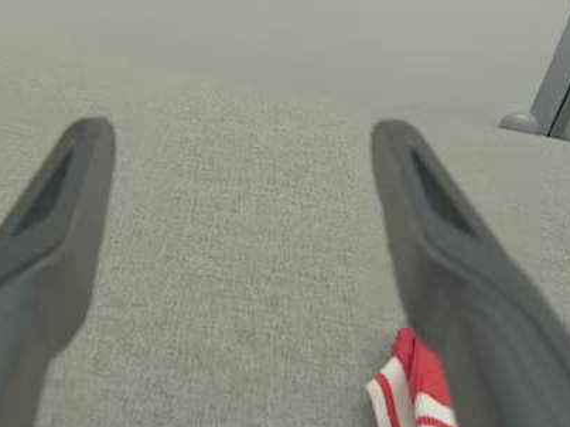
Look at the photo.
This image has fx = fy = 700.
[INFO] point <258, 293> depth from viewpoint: 27.8 cm
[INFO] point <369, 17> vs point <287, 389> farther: Point <369, 17>
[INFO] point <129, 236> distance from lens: 29.0 cm
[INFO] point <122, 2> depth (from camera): 70.4 cm
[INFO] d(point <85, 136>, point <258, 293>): 19.0 cm
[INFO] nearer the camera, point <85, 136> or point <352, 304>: Point <85, 136>
